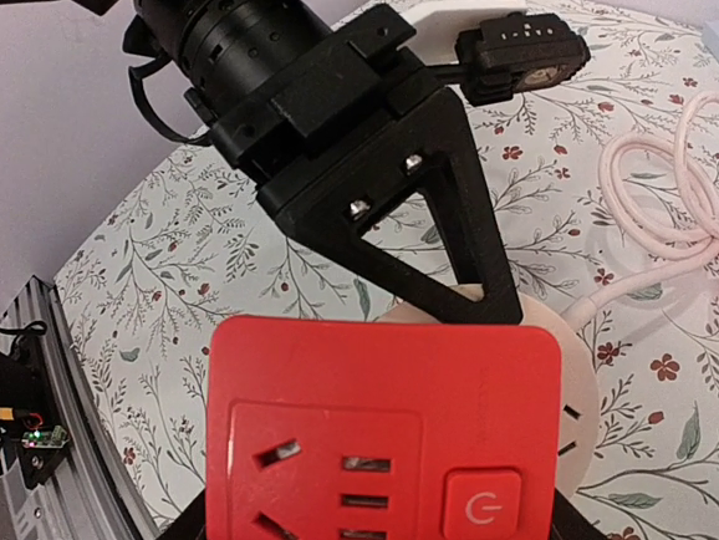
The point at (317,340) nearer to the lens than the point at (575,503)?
Yes
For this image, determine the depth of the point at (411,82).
12.0 cm
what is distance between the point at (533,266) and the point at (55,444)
40.2 cm
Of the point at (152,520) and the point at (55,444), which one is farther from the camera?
The point at (55,444)
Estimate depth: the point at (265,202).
11.8 cm
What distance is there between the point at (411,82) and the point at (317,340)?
8.9 cm
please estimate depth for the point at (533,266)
25.2 cm
